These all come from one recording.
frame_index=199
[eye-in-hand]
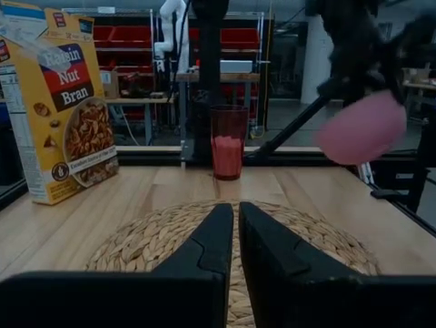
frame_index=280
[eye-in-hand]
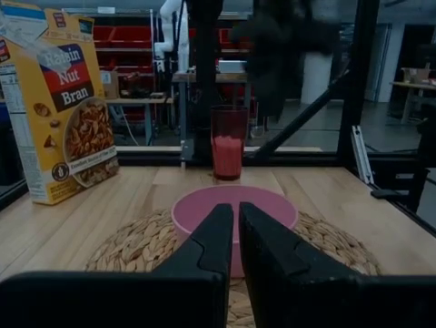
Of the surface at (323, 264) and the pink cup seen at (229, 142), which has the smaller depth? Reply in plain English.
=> It looks like the surface at (323, 264) is nearer.
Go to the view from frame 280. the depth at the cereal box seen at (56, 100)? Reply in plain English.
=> That's 20.7 inches.
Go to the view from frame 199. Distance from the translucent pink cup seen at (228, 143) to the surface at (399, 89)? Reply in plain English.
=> About 13.0 inches.
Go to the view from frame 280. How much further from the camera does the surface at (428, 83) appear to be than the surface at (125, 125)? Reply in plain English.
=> It's 63.6 inches farther away.
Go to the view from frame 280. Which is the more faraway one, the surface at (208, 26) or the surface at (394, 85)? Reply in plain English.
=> The surface at (394, 85) is the farther one.
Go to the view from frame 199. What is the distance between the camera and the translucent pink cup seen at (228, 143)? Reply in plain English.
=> About 25.4 inches from the camera.
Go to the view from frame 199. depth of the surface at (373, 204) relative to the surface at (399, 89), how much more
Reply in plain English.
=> The surface at (373, 204) sits 5.5 inches further back.
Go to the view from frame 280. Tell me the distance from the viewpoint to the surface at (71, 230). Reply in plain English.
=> The depth is 18.0 inches.
